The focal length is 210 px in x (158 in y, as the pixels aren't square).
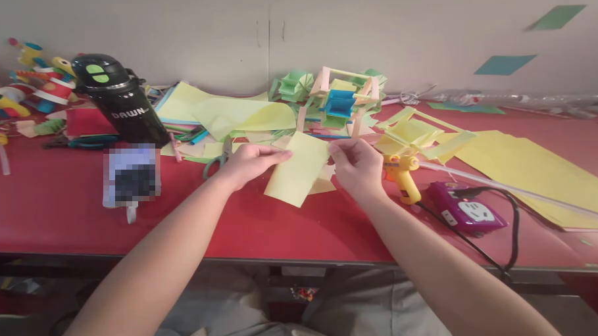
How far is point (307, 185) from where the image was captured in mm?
321

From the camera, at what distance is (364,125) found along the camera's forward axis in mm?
566

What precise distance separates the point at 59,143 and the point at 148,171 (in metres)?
0.318

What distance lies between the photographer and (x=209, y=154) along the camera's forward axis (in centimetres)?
42.6

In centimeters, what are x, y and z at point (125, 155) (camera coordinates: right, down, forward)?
(-31.7, -3.0, 33.8)

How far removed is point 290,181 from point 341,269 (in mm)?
324

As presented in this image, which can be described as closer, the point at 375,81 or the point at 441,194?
the point at 441,194

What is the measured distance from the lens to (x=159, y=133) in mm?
407

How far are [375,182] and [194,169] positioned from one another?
1.077 ft

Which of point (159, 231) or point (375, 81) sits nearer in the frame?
point (159, 231)

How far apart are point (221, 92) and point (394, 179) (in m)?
0.585

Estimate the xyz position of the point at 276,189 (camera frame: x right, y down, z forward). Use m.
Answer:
(-0.035, 0.042, 0.312)

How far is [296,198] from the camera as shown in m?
0.308

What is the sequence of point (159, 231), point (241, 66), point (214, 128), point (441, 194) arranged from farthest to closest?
point (241, 66)
point (214, 128)
point (441, 194)
point (159, 231)

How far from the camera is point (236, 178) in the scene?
285 millimetres

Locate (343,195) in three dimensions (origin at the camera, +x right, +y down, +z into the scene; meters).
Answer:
(0.075, 0.064, 0.384)

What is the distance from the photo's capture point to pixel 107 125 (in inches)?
15.83

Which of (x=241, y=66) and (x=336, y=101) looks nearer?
(x=336, y=101)

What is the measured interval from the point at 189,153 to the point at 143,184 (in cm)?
13.5

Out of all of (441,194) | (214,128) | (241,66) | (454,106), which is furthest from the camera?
(454,106)

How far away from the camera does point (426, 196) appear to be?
0.405 metres

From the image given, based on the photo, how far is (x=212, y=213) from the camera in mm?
270

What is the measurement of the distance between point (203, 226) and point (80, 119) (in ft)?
1.501
